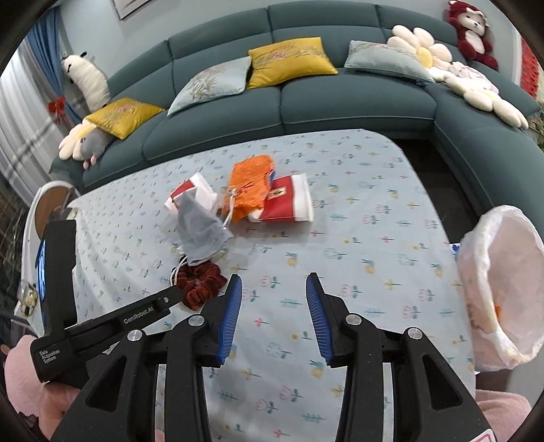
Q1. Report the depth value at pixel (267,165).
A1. 32.7 cm

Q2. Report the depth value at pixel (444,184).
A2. 78.3 cm

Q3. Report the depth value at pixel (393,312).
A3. 19.5 cm

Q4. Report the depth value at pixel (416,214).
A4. 25.8 cm

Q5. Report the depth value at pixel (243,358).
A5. 20.2 cm

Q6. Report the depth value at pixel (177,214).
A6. 29.0 cm

